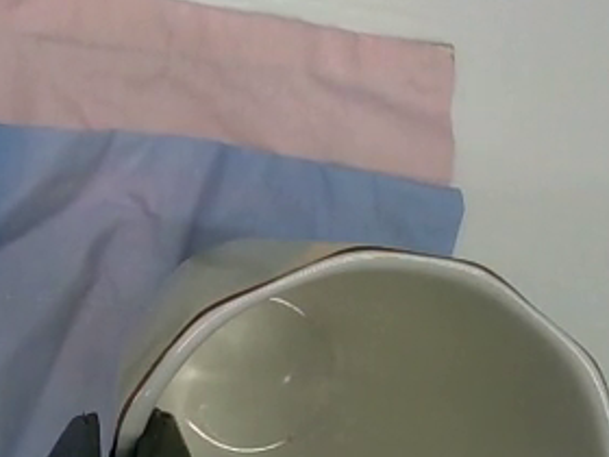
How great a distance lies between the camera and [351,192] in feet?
0.815

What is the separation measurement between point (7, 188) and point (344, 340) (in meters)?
0.094

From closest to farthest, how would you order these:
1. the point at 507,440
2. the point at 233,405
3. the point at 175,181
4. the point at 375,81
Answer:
the point at 507,440
the point at 233,405
the point at 175,181
the point at 375,81

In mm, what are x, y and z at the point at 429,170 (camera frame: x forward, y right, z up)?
(258, 35, 16)

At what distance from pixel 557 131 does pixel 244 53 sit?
0.327ft

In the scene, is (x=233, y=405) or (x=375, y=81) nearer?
(x=233, y=405)

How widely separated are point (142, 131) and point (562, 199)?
13.0cm

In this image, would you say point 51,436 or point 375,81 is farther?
point 375,81

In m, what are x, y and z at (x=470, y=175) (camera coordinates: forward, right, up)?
(0.264, 0.047, 0.015)

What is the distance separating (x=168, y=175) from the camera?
0.753ft

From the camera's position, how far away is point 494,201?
26.8cm

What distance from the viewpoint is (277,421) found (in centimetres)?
20.7

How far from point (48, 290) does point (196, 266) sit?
0.039 m

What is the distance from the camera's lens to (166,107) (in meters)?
0.231

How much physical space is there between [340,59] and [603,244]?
0.333 feet

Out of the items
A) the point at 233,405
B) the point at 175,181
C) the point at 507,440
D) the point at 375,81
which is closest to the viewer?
the point at 507,440

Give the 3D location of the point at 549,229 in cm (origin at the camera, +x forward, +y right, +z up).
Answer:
(27.5, 7.2, -0.1)

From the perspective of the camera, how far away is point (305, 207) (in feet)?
0.798

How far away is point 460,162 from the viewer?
0.263m

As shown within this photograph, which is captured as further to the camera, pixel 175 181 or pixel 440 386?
pixel 175 181

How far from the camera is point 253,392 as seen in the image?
206mm

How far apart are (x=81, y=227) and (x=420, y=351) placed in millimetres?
95

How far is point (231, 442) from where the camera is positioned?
0.675ft
